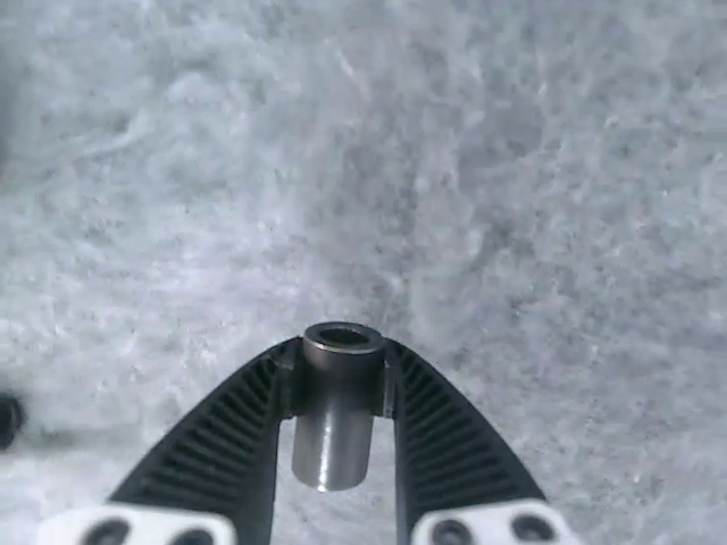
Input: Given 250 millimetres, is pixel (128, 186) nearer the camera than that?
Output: yes
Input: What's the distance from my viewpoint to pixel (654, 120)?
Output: about 124 millimetres
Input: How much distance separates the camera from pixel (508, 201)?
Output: about 132 millimetres
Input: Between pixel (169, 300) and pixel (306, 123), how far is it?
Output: about 64 millimetres
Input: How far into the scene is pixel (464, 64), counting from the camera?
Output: about 123 millimetres
